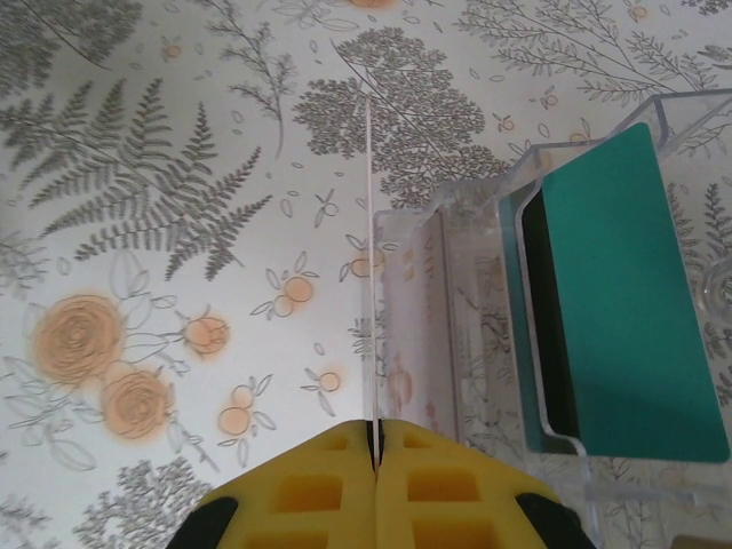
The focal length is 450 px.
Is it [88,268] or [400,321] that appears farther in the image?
[88,268]

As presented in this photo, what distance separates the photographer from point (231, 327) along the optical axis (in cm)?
19.6

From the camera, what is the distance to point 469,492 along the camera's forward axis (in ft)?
0.23

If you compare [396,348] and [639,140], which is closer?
[639,140]

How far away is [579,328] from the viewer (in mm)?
124

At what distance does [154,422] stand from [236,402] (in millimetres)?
34

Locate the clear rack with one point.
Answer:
[458, 297]

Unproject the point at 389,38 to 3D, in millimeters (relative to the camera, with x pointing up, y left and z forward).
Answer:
(130, -11, 245)

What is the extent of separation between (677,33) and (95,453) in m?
0.35

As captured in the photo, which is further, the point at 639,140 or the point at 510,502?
the point at 639,140

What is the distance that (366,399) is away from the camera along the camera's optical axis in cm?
18.6

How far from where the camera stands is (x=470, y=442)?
17.9 cm

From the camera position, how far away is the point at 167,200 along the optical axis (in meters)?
0.22

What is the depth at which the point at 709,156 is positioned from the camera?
22.0 cm

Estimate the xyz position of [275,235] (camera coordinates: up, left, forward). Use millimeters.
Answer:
(18, 44, 209)

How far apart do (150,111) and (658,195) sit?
23.2 cm

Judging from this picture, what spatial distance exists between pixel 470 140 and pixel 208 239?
13.7cm

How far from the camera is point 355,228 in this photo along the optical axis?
21.0 cm
